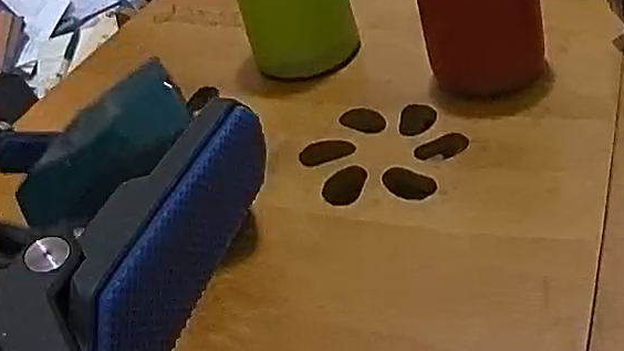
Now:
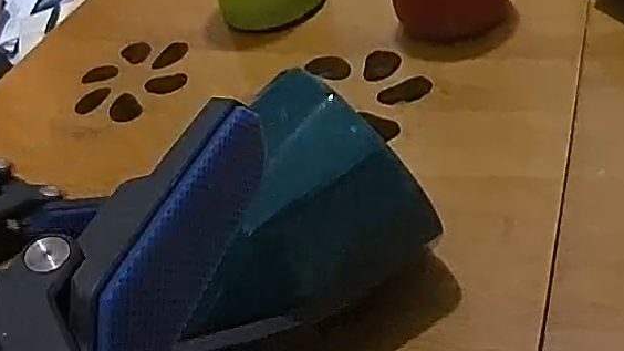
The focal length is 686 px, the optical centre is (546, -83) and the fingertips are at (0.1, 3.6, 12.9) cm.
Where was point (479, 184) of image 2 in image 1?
[516, 244]
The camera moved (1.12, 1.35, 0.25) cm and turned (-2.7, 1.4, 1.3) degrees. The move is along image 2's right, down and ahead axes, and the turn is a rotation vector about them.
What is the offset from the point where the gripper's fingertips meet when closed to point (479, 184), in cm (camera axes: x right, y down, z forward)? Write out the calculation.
In image 1: (516, 244)
Lens distortion: too large to triangulate
Depth: about 24.7 cm
Right of the camera: about -2.5 cm
Down from the camera: about 10.2 cm
Offset = (right, down, depth) - fingertips = (-2.5, 10.2, 24.7) - (0.1, 3.6, 12.9) = (-2.6, 6.6, 11.8) cm
Between the fingers? no
